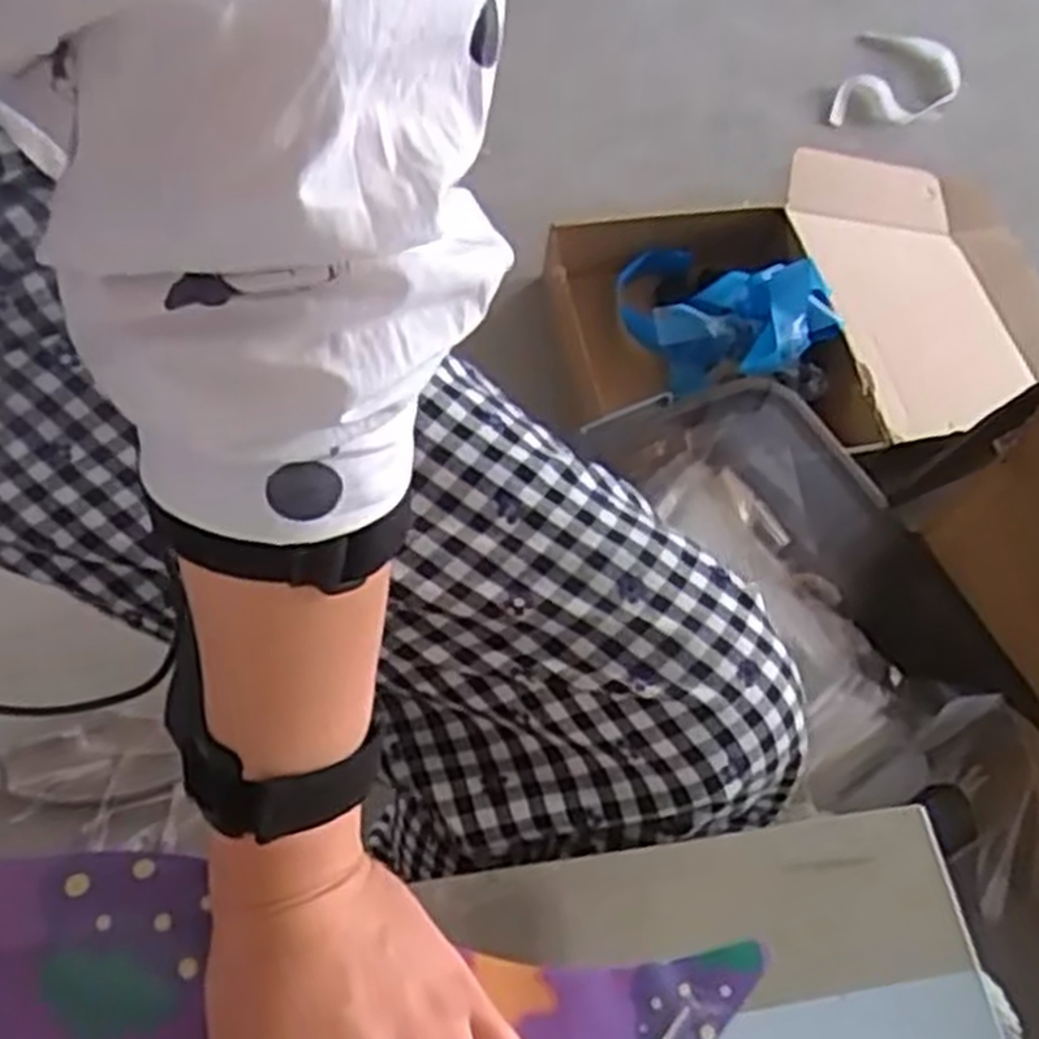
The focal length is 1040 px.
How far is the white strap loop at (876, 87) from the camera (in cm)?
139.8
